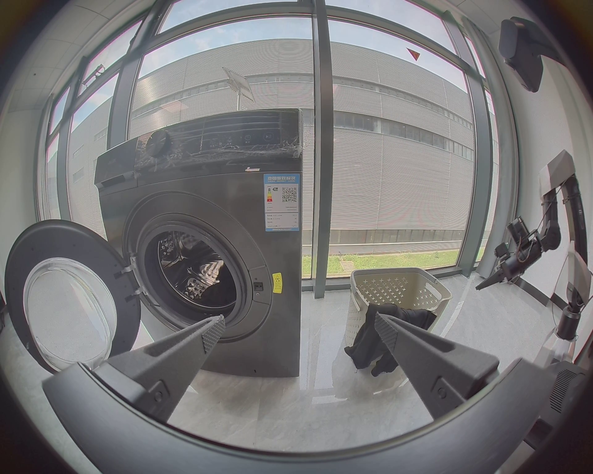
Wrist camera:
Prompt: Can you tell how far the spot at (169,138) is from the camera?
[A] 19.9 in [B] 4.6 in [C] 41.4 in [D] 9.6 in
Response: [D]

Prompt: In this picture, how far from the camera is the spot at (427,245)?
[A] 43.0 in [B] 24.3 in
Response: [A]

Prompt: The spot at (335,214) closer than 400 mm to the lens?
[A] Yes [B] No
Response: [B]

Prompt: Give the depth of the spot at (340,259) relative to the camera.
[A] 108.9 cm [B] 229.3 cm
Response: [A]

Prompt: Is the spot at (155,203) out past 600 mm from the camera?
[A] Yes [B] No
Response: [B]

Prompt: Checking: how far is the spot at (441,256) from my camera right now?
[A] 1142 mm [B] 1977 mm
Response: [A]

